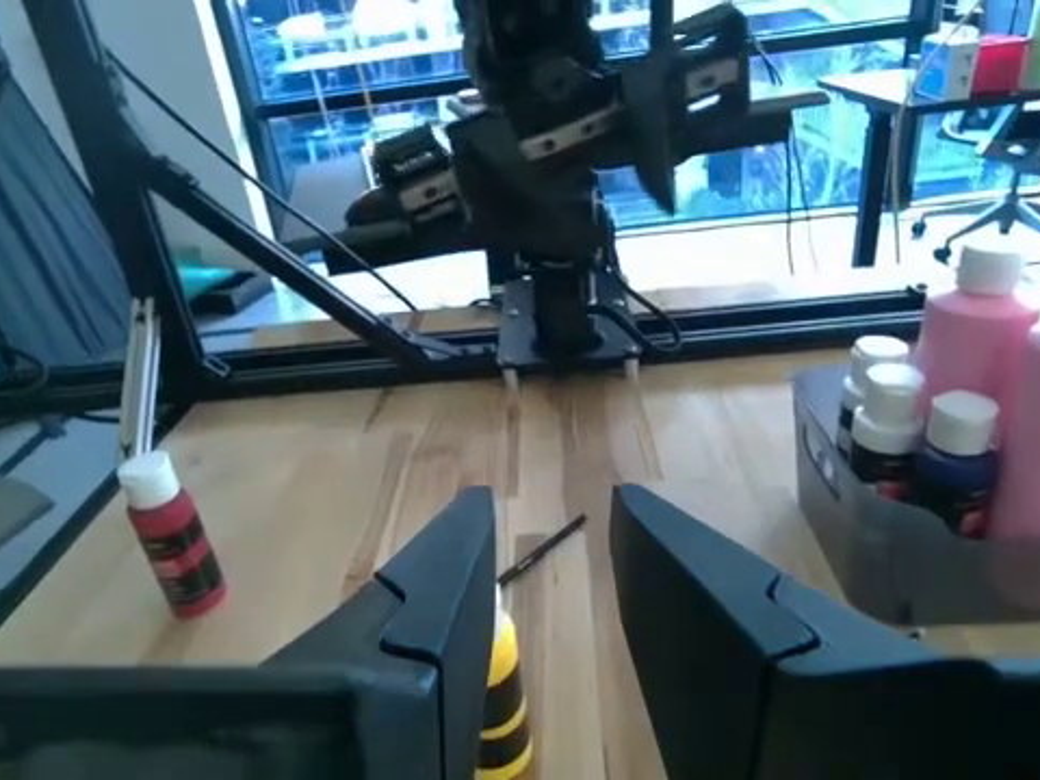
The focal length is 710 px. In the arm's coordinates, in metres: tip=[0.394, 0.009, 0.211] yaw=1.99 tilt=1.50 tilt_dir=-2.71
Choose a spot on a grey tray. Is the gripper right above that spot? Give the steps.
Grey tray: pixel (917, 568)
Going straight down, the gripper lands: below the image
Offset right in the image ≈ 0.163 m
Offset up in the image ≈ 0.170 m
Image right, in the arm's axes = (cos(yaw), sin(yaw)) = (cos(1.99), sin(1.99)) = (-0.407, 0.913)
Image up, in the arm's axes = (-sin(yaw), cos(yaw)) = (-0.913, -0.407)
Move = offset right × image right + offset up × image up = 0.163 × (-0.407, 0.913) + 0.170 × (-0.913, -0.407) = (-0.222, 0.080) m
Goal = tip + move = (0.394, 0.009) + (-0.222, 0.080) = (0.172, 0.089) m
Distance to move = √((-0.222)² + 0.080²) = 0.236 m
Lined up (within 0.02 m)? 0.236 ≥ 0.02, so no
